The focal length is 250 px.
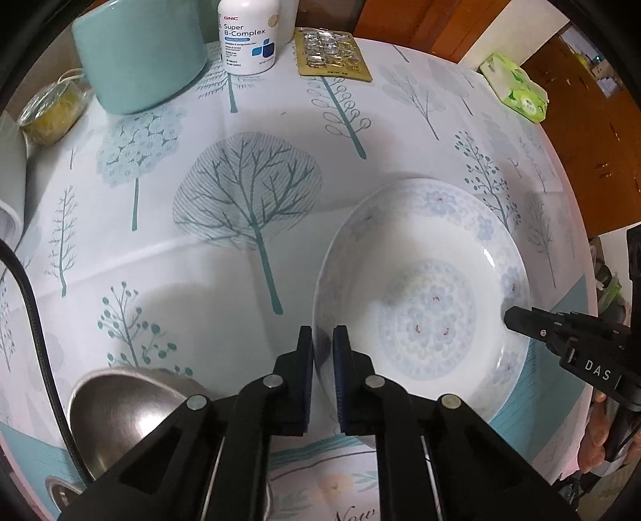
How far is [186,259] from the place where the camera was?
0.134m

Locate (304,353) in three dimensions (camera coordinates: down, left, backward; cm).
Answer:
(3.3, 0.6, -9.7)

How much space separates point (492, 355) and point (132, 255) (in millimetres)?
270

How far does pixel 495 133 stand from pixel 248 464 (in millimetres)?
373

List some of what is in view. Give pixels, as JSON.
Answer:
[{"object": "teal canister", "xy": [140, 52]}, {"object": "green tissue pack", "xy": [517, 92]}, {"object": "steel bowl", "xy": [123, 408]}, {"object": "white supplement bottle", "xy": [248, 36]}, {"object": "small glass jar", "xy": [52, 112]}]

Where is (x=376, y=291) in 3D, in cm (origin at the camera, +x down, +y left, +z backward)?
(1.2, -3.5, -14.8)

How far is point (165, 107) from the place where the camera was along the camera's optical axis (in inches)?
5.65

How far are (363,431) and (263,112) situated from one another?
0.205 meters

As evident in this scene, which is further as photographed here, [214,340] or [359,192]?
[359,192]

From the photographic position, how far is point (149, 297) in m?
0.126

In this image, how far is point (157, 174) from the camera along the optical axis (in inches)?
5.37

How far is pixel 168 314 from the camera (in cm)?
12.7

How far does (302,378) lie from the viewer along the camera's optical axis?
81 mm

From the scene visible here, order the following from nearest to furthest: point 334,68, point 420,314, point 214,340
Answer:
1. point 214,340
2. point 420,314
3. point 334,68

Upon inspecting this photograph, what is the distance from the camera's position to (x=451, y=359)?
0.498 ft

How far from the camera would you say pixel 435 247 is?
158mm

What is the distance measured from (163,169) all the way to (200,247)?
68mm

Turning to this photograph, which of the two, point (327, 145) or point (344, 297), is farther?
point (327, 145)
